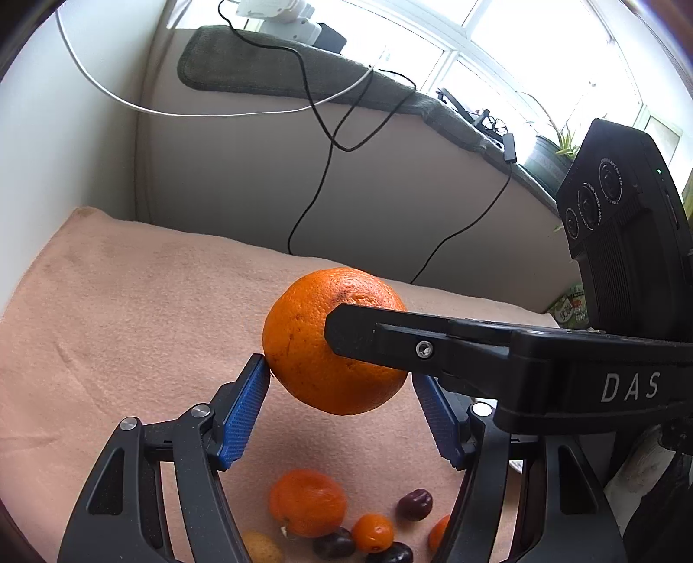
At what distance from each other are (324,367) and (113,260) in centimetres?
19.6

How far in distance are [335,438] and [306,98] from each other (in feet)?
1.080

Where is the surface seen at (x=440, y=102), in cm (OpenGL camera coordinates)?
(13.2, 24.6, -27.4)

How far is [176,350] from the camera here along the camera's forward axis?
145 mm

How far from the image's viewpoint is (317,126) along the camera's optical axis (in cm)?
27.7

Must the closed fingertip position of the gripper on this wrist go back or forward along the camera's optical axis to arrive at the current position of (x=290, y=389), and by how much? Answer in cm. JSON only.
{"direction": "back", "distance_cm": 2.5}

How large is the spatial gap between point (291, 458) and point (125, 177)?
0.382 metres

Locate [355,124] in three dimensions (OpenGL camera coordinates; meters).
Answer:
(0.018, 0.199, -0.281)

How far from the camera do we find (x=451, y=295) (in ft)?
1.076

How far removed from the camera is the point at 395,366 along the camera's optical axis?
3.05 inches

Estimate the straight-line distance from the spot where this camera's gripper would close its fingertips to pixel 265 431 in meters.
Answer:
0.069

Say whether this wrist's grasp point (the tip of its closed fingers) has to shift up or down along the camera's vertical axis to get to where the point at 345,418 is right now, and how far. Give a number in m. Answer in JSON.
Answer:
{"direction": "down", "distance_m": 0.053}

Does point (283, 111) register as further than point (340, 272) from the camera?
Yes

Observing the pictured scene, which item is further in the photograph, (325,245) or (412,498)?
(325,245)

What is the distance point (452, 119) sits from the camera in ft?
0.941

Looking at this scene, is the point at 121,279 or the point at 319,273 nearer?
the point at 319,273

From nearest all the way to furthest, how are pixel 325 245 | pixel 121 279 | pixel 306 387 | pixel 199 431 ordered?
pixel 199 431 < pixel 306 387 < pixel 121 279 < pixel 325 245

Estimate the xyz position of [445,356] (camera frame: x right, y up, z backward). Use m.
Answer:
(0.028, -0.018, -0.066)

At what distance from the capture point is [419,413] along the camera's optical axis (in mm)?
186

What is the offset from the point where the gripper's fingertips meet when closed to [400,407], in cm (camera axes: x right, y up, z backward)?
(4.6, -5.7, -5.5)

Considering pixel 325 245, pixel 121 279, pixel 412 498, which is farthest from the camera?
pixel 325 245

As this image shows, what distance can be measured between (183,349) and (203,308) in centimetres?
3.6

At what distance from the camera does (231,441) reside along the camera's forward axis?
0.221ft

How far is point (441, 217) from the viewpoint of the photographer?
39.9 centimetres

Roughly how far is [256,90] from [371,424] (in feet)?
1.145

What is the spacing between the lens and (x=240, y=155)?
0.949 feet

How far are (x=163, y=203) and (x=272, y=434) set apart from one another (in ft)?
1.164
